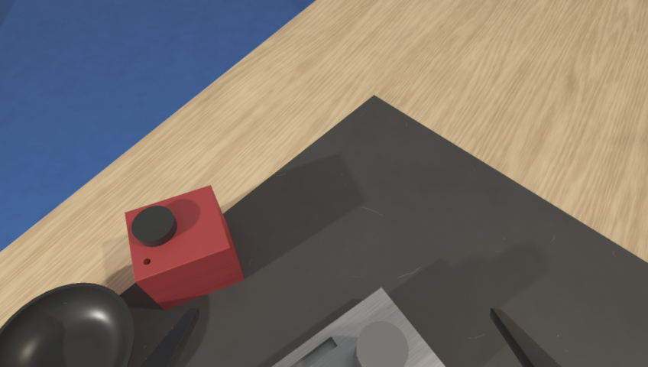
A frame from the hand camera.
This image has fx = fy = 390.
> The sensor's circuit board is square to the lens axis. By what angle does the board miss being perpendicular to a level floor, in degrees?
55
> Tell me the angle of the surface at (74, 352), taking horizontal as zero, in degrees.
0
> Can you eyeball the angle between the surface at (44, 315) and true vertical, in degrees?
39
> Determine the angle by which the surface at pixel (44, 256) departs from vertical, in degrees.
90
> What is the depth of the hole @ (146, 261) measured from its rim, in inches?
0.2
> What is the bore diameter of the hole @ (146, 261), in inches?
0.2
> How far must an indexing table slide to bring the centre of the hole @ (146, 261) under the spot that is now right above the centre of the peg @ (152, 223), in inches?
1.0
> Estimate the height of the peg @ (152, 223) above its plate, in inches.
0.3
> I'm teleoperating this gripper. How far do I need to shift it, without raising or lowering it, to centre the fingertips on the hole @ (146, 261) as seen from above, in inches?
5.8
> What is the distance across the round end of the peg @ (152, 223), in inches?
1.2
